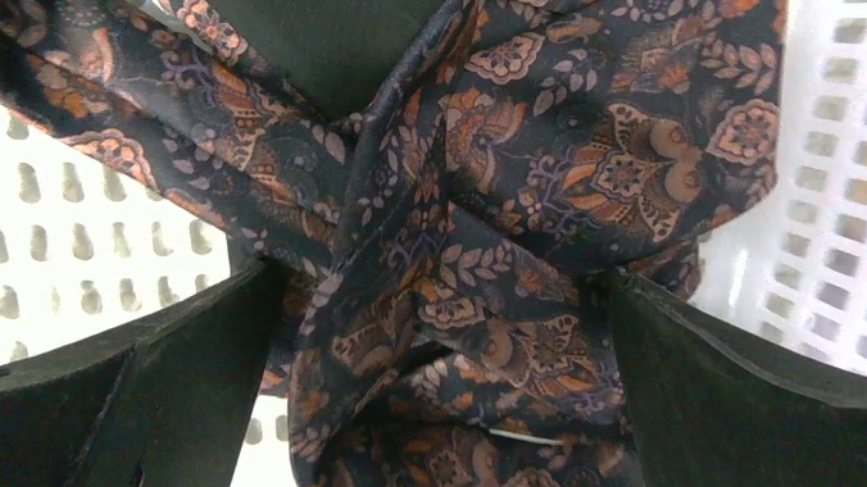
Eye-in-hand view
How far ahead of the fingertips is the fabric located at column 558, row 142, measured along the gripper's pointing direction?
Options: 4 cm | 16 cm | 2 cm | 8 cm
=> 2 cm
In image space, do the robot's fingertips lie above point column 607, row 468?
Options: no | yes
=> yes
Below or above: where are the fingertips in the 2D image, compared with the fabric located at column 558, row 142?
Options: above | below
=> below
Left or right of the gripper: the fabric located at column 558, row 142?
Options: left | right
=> right
